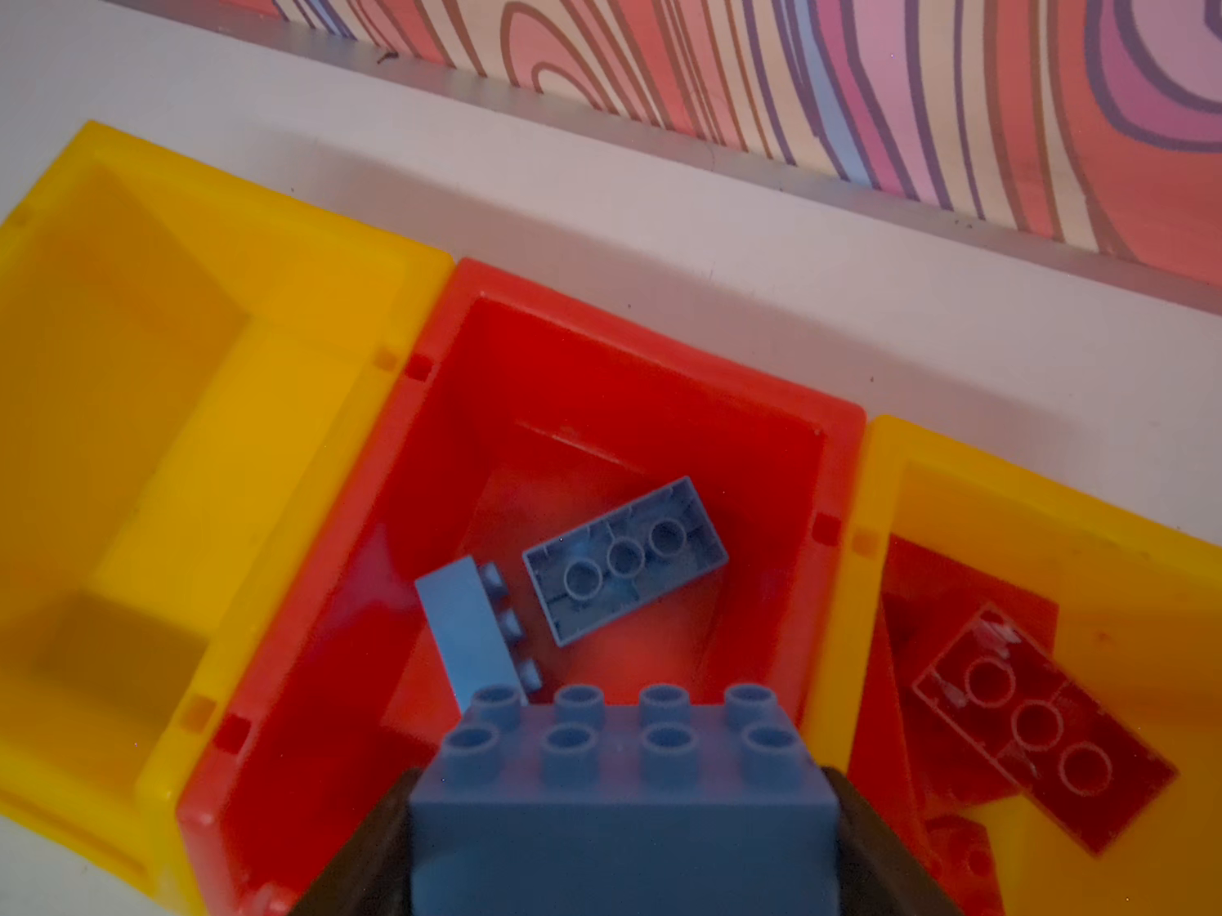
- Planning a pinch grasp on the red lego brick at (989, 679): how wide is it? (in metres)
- about 0.031 m
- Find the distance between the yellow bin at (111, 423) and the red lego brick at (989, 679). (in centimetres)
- about 29.0 cm
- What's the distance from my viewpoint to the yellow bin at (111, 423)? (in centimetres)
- about 18.9 cm
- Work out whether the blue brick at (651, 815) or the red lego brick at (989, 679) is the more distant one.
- the red lego brick
